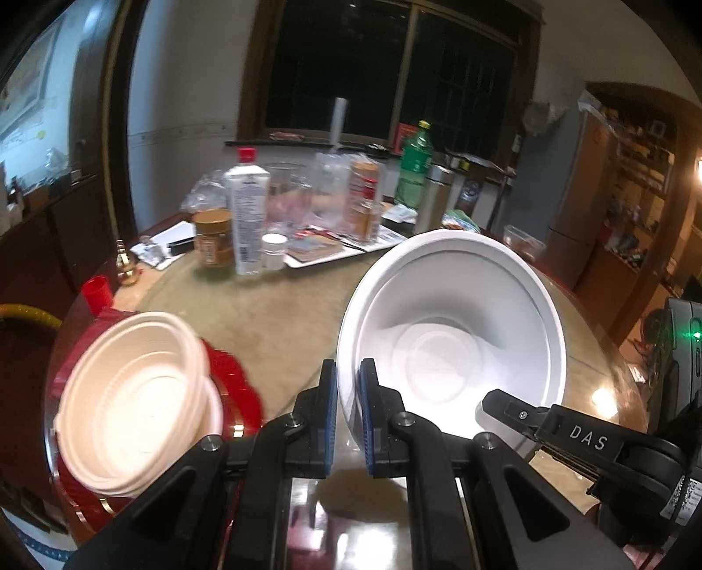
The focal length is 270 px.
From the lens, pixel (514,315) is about 0.16 m away.
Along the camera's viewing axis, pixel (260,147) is 1.33 m out.
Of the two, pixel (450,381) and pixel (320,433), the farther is pixel (450,381).
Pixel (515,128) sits 1.35 m from the camera.
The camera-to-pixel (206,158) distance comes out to 1.30 m.
